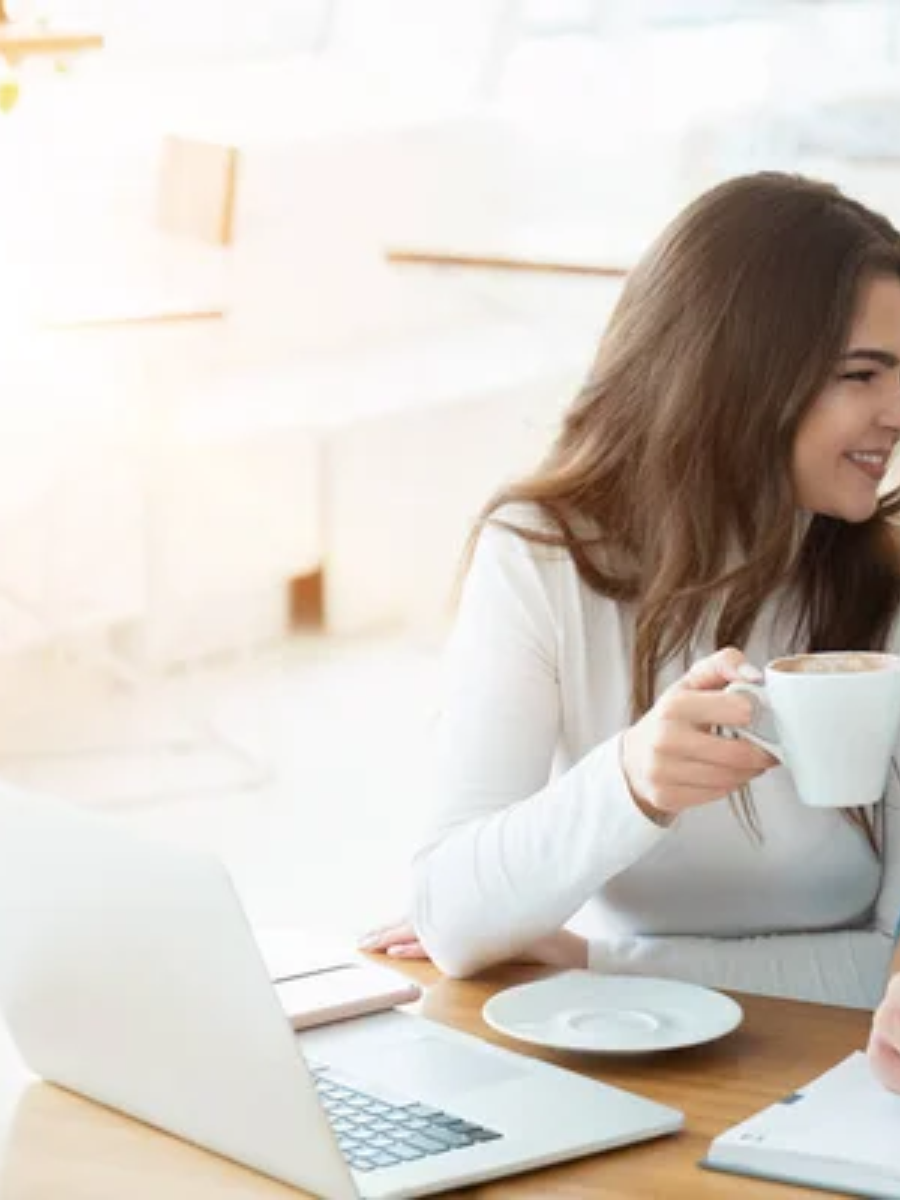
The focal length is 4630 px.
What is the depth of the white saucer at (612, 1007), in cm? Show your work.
Opposite edges: (484, 1003), (740, 1026)
True size ≈ 15.2 cm
Size in pixels = √((740 − 484)² + (1026 − 1003)²) = 257 px
Distance = focal length × true size / size in pixels = 4630 × 15.2 / 257 = 273.8 cm
